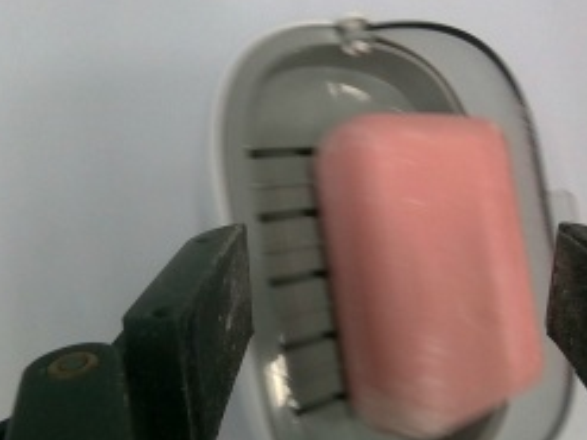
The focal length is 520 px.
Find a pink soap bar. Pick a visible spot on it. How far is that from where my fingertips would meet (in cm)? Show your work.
Where the fingertips would meet: at (401, 265), depth: about 11.2 cm
Pink soap bar: at (419, 208), depth: about 12.1 cm
Ahead = object depth - fingertip depth = 12.1 - 11.2 = 0.9 cm
Right of the fingertips: about 0.5 cm
Down from the fingertips: about -1.3 cm
Straight-line distance = sqrt(ahead^2 + right^2 + down^2) = sqrt(0.9^2 + 0.5^2 + (-1.3)^2) = 1.7 cm
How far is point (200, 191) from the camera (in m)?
0.173
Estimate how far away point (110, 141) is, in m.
0.171
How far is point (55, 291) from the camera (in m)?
0.166
